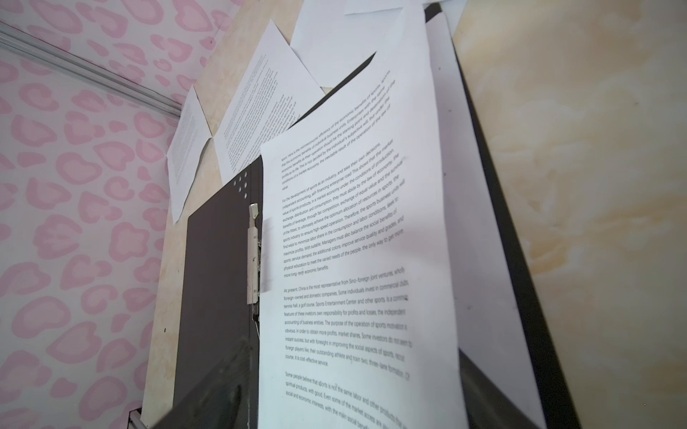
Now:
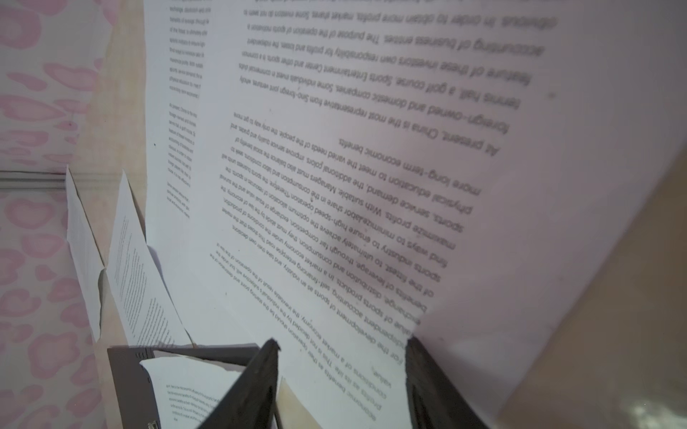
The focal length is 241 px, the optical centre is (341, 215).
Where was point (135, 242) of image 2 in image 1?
[271, 63]
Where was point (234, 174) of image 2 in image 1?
out of view
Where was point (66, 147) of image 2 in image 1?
[197, 69]
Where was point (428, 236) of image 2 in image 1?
out of view
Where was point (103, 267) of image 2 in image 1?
[210, 136]
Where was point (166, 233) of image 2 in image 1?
[318, 17]
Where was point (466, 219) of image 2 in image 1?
out of view
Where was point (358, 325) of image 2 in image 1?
out of view
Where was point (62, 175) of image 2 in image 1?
[180, 104]
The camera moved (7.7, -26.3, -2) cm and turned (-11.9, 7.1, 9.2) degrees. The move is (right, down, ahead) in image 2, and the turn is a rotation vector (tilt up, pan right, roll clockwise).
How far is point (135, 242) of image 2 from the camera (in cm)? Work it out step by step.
Match in image 1: (271, 63)
Lens distortion: small, but non-square pixels can throw off triangulation
Depth by eye ≈ 28.4 cm
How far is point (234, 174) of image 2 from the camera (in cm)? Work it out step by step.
Match in image 1: out of view, so can't triangulate
Depth by eye ≈ 15.7 cm
